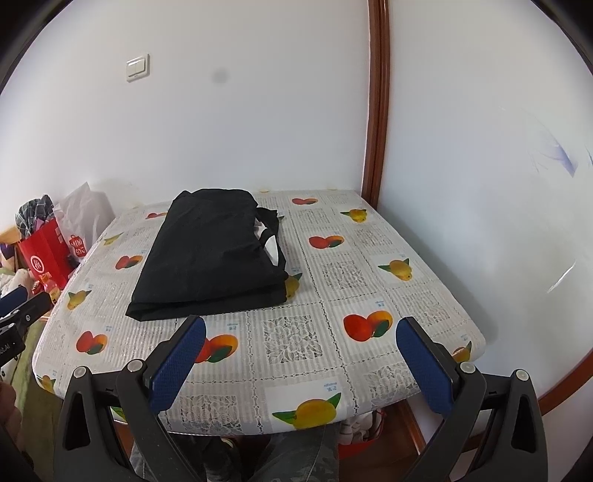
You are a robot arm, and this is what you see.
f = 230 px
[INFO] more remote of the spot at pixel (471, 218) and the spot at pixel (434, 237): The spot at pixel (434, 237)
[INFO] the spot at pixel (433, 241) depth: 19.7 in
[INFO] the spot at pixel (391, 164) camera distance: 25.1 in
